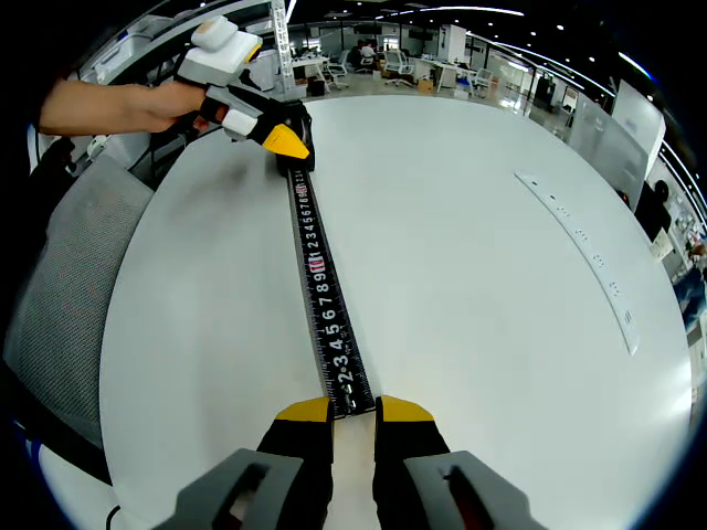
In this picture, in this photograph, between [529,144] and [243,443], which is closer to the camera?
[243,443]

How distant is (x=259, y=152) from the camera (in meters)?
0.286

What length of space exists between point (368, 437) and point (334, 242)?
142 mm

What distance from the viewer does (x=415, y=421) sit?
8.0 centimetres

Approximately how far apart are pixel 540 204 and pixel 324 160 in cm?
28.0

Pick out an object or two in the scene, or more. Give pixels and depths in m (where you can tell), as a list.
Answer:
- grey mesh chair (62, 287)
- blade (322, 283): 0.152 m
- case (289, 125): 0.206 m

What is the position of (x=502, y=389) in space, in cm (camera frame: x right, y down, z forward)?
(9.2, 6.7, 11.5)

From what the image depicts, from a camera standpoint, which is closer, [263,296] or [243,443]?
[243,443]

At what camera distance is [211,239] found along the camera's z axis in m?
0.191

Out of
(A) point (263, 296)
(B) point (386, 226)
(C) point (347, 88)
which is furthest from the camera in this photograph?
(C) point (347, 88)

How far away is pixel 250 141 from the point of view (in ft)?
1.070

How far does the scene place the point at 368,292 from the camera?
0.511ft

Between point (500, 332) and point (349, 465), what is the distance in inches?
4.98

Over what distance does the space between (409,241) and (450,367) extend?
9.9cm

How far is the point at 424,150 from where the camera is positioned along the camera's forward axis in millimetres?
275

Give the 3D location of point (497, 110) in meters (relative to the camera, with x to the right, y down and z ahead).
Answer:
(0.447, -0.541, 0.481)

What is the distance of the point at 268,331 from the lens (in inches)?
5.66

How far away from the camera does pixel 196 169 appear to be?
11.61 inches
